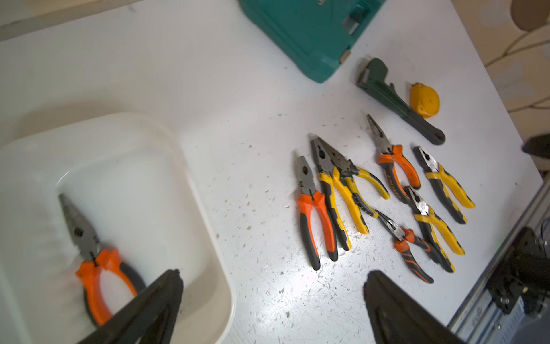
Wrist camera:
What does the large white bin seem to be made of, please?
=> Plastic
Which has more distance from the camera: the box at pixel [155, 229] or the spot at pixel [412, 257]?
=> spot at pixel [412, 257]
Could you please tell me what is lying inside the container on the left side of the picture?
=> It is a pair of pliers.
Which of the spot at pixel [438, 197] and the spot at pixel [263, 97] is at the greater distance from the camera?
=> spot at pixel [438, 197]
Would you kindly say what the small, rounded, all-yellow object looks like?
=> A tape measure
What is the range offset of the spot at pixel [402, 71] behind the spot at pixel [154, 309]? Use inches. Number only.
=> 12.8
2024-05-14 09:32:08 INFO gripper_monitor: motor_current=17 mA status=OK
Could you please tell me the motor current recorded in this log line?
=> The recorded motor current is 17 mA.
